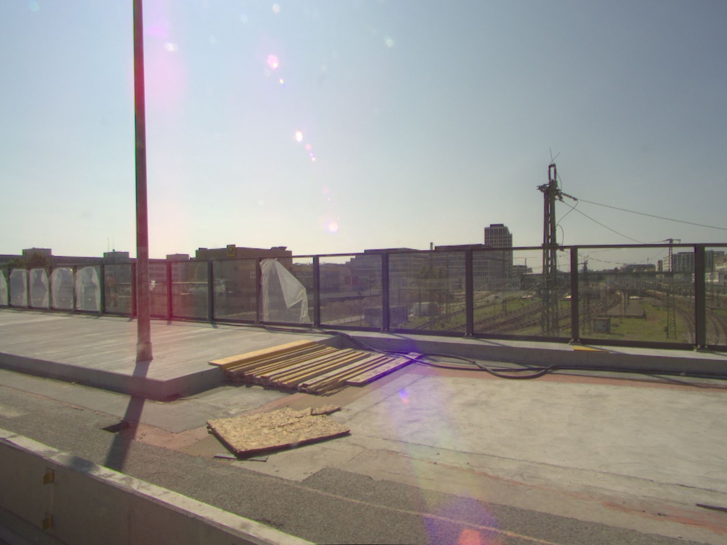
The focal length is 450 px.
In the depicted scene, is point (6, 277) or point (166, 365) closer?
point (166, 365)

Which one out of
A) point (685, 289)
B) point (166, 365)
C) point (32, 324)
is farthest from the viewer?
point (32, 324)

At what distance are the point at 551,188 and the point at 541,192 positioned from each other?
0.41 m

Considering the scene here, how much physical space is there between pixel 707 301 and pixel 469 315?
4.09m

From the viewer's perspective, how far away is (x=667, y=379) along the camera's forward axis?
7026mm

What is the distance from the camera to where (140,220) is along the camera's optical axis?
7707mm

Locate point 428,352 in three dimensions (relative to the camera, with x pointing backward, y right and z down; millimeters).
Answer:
(-9086, 1323, 1570)

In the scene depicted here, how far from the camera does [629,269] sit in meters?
8.27

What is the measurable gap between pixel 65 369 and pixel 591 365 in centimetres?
904

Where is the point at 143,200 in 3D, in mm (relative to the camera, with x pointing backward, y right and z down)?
(-7729, -3811, -1195)

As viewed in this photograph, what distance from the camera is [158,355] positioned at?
8.13m

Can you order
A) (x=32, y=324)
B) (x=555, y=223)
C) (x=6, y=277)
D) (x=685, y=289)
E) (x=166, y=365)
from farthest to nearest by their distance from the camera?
(x=6, y=277) > (x=555, y=223) > (x=32, y=324) > (x=685, y=289) > (x=166, y=365)

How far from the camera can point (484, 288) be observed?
369 inches

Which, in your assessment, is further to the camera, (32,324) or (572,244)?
(32,324)

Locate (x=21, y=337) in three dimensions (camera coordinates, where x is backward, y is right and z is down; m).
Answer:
(-10.66, -8.22, 1.51)

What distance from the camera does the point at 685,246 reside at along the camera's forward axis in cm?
787

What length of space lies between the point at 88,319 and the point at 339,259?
9177 millimetres

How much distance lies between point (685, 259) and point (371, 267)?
20.2 ft

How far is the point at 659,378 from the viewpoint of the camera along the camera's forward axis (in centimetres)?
711

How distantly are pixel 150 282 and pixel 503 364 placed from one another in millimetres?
6432

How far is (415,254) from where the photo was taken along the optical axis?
1008 centimetres

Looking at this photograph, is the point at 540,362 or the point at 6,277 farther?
the point at 6,277

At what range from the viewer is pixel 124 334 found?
10851 millimetres
